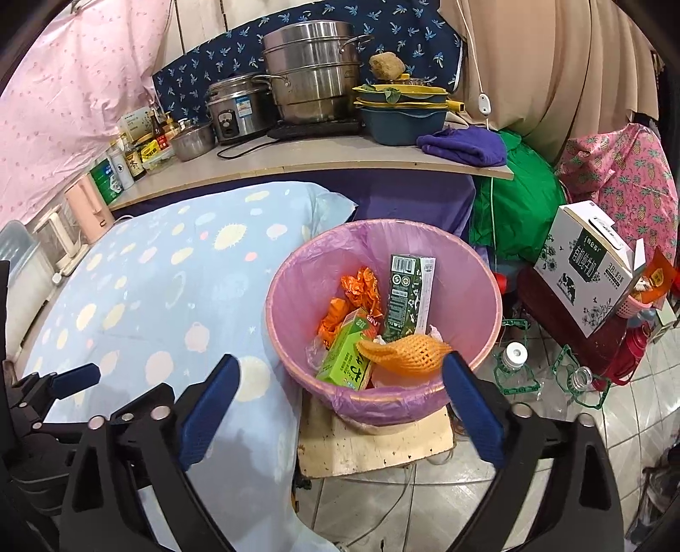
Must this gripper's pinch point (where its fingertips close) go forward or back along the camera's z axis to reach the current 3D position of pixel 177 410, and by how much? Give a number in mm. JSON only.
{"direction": "back", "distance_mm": 61}

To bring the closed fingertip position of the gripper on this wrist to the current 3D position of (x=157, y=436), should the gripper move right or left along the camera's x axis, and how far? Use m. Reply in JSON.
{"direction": "left", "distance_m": 0.056}

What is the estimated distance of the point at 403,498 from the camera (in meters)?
0.631

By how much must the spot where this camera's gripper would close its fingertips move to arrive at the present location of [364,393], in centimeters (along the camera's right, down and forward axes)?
(1.6, 4.5, 5.6)

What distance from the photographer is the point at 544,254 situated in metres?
0.562

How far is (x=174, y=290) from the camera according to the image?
33.3 cm

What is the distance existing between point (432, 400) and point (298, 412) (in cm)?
17.4

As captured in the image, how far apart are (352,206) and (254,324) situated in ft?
1.284

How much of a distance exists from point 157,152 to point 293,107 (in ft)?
2.457

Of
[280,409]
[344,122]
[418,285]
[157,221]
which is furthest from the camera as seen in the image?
[344,122]

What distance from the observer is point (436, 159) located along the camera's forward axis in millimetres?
475

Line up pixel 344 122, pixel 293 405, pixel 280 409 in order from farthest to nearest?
pixel 344 122 → pixel 293 405 → pixel 280 409

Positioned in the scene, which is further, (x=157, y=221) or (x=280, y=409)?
(x=157, y=221)

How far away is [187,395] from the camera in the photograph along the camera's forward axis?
0.077 m

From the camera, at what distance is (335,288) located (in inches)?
14.94

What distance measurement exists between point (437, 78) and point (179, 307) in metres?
0.966

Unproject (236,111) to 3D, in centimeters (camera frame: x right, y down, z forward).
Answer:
(-36.2, -59.6, 70.4)

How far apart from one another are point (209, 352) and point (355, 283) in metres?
0.212

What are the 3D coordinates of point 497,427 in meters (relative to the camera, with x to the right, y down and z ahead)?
(0.048, 0.044, 0.062)

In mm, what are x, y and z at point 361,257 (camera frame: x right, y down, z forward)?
(26, -38, 357)

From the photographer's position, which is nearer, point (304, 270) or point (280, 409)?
point (280, 409)

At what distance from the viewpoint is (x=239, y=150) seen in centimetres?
71.4

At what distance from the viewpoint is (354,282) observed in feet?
1.211

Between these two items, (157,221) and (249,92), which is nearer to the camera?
(157,221)

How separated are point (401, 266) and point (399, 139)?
388 mm

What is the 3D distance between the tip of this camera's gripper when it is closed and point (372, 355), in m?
0.155

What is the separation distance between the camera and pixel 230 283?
1.083 ft
